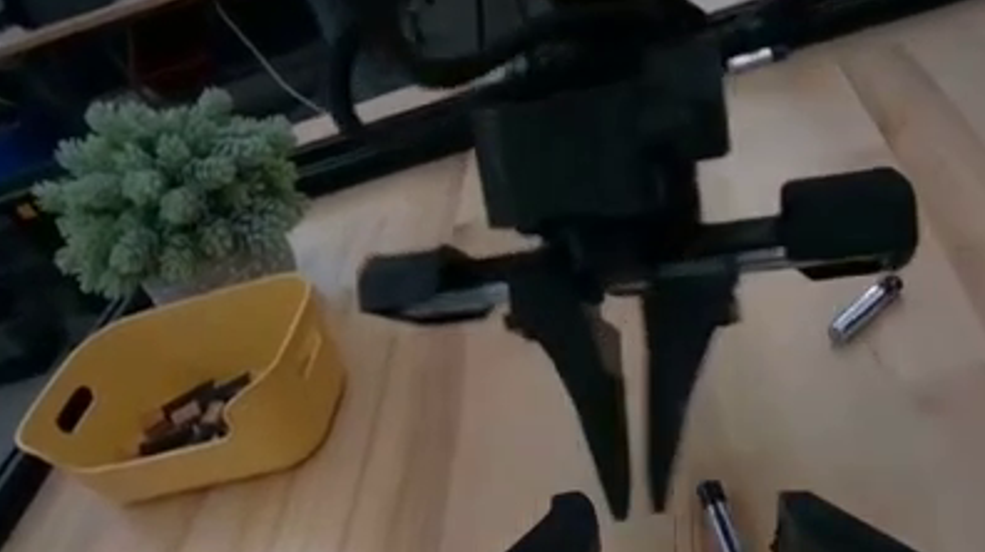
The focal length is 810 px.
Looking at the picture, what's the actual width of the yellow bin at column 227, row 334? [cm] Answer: 16.3 centimeters
